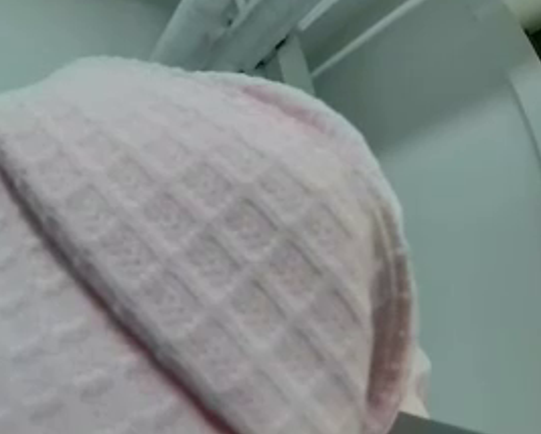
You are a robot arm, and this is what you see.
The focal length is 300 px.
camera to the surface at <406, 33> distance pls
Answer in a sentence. The range from the camera to the surface at <406, 33> is 92.1 cm.
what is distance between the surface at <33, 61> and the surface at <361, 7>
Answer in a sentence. The direct distance between the surface at <33, 61> and the surface at <361, 7> works out to 125.4 cm.
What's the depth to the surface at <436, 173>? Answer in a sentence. Measured from the camera, the surface at <436, 173> is 88.1 cm away.
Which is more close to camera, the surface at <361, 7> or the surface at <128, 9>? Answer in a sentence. Out of the surface at <361, 7> and the surface at <128, 9>, closest to the camera is the surface at <361, 7>.
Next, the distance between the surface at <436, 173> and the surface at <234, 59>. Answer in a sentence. The surface at <436, 173> and the surface at <234, 59> are 75.1 cm apart.
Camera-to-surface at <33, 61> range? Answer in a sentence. The distance from the camera to the surface at <33, 61> comes out to 88.7 cm.
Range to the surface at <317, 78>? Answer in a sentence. Measured from the camera, the surface at <317, 78> is 118.3 cm away.
